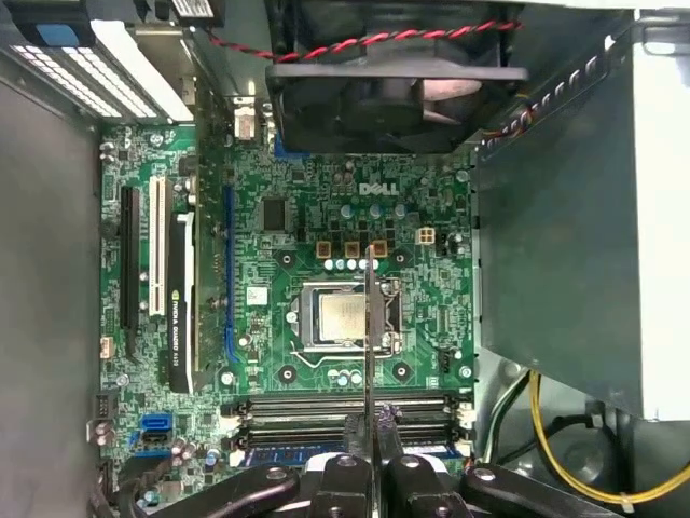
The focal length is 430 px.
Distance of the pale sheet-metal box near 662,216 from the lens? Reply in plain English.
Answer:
The camera sees the pale sheet-metal box near 662,216 at a depth of 150 mm.
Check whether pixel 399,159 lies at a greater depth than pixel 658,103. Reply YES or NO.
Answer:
YES
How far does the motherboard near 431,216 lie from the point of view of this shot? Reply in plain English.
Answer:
The motherboard near 431,216 appears at a camera distance of 290 mm.
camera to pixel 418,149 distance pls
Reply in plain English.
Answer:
The camera sees pixel 418,149 at a depth of 232 mm.
